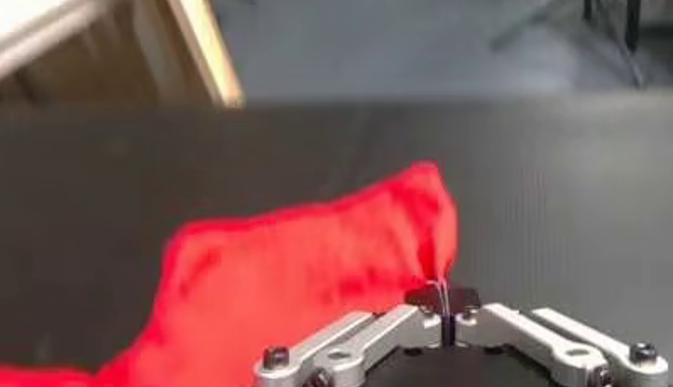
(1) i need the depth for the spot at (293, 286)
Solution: Around 10.5 inches.
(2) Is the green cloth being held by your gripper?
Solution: Your gripper does seem to be holding a cloth, but it is red, not green.
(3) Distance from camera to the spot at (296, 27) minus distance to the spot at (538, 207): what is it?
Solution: 98.8 inches farther.
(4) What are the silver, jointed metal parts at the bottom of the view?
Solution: Linkages of my gripper
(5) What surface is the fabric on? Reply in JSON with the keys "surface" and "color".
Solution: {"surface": "tabletop", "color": "black"}
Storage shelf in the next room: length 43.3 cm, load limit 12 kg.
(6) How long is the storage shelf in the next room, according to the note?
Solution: 43.3 cm
